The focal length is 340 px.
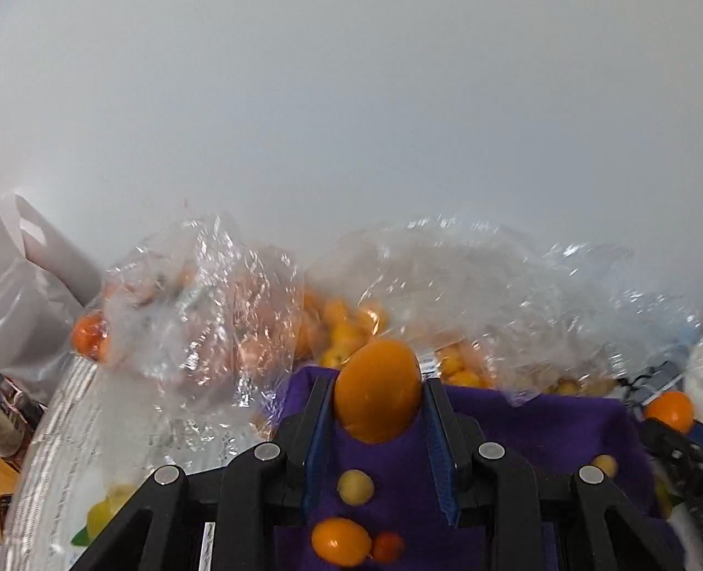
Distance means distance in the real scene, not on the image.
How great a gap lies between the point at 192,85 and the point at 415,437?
0.36 meters

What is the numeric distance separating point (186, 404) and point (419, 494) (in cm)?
19.2

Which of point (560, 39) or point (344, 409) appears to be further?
point (560, 39)

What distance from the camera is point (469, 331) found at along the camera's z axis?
10.95 inches

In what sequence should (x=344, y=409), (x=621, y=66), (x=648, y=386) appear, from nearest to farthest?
(x=344, y=409) → (x=621, y=66) → (x=648, y=386)

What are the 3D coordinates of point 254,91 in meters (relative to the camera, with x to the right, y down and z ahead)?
(-0.088, -0.170, 0.254)

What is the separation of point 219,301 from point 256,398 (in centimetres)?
7.5

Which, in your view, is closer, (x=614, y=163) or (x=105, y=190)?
(x=614, y=163)

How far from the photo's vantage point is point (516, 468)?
2.52 inches

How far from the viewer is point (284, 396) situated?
0.23 metres

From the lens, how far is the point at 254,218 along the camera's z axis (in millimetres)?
316

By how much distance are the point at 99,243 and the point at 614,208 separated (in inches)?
24.34

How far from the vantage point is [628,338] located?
24.3 cm

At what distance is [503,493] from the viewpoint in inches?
2.24

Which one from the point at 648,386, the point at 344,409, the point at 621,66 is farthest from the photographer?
the point at 648,386

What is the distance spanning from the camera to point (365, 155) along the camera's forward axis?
0.28 m

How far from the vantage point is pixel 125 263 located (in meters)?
0.23

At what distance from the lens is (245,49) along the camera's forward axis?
0.23 metres

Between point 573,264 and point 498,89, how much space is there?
0.17 metres

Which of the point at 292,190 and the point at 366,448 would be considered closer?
the point at 366,448

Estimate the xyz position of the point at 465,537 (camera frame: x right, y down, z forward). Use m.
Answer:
(0.077, 0.176, 0.178)

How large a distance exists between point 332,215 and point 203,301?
0.454 ft

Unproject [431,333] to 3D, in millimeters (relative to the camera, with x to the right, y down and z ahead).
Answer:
(67, 40, 275)
